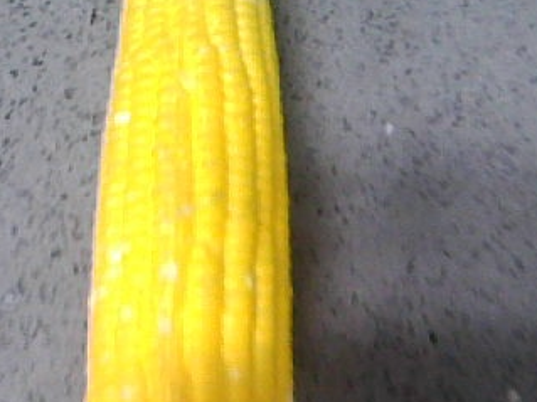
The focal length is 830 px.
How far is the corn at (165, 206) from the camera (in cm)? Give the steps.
Real size ≈ 4.7 cm
Endpoints: (98, 206), (287, 206)
Size in the image = 287 - 98 = 189 px
Depth = focal length × real size / size in the image = 830 × 4.7 / 189 = 20.6 cm
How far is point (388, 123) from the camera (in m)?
0.250
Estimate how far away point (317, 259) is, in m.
0.241
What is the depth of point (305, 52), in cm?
25.5
